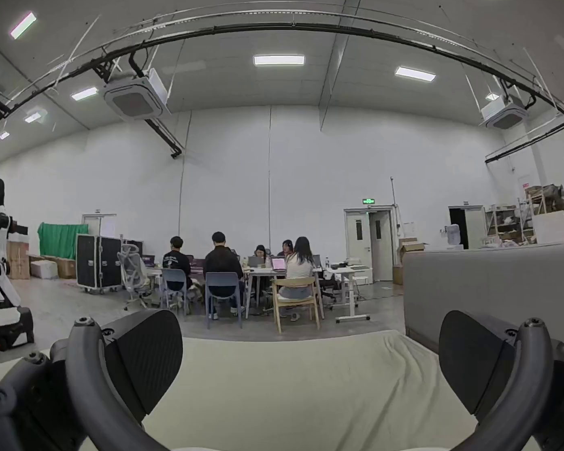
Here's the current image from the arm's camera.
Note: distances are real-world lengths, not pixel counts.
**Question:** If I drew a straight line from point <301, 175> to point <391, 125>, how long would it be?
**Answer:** Roughly 11.9 feet in a straight line.

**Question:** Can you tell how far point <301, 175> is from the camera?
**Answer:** Depth: 20.8 feet.

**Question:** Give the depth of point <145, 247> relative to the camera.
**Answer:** Close to 19.9 feet.

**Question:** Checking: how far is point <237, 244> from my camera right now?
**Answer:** 20.0 feet.

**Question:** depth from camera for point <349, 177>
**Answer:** Close to 20.8 feet.

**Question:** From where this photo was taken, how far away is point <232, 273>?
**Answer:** 10.0 feet or so.

